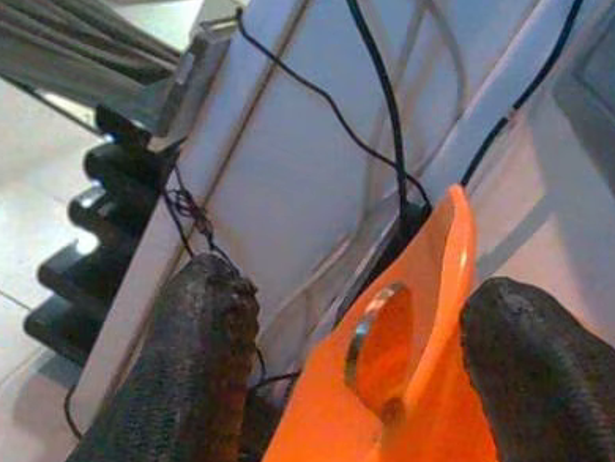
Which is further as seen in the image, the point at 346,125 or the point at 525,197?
the point at 346,125

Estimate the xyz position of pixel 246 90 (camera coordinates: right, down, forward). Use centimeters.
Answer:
(-5.2, -12.0, 56.4)

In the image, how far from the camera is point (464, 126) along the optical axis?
1.776 ft

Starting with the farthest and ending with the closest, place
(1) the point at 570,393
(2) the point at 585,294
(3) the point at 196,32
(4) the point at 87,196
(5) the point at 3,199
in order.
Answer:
(5) the point at 3,199 → (4) the point at 87,196 → (3) the point at 196,32 → (2) the point at 585,294 → (1) the point at 570,393

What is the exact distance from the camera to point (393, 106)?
1.608 feet

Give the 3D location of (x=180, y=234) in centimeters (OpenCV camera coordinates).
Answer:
(-12.5, 0.5, 63.7)

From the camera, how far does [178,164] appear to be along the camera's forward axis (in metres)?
0.606

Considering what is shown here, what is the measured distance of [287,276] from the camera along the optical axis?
2.085 feet

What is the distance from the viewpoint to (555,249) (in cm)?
29.3

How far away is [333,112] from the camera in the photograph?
1.815ft

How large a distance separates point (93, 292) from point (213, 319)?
2.407ft

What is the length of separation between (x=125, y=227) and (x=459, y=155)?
15.69 inches

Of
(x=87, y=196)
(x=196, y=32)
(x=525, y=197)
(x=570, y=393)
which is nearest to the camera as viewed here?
(x=570, y=393)

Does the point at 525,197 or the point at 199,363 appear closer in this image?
the point at 199,363

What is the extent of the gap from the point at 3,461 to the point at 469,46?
68.4cm

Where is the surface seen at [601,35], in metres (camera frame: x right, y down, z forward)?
(0.192, -0.127, 0.423)

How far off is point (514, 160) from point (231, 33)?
0.258 metres

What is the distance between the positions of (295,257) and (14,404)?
17.76 inches

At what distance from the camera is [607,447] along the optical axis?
2.50 inches

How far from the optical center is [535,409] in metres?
0.077

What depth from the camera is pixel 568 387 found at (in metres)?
0.071

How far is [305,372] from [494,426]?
25.8 cm

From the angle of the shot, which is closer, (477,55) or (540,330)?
(540,330)
